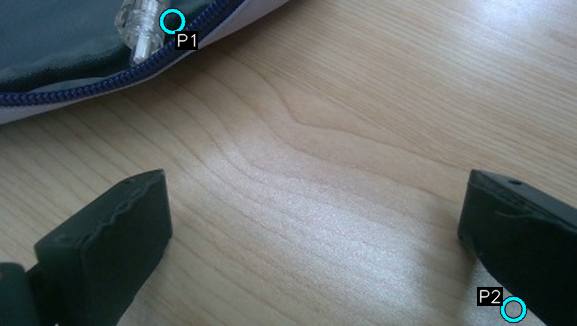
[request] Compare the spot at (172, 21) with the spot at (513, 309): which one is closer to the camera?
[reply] The spot at (513, 309).
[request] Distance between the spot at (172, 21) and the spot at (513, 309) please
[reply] 15.1 cm.
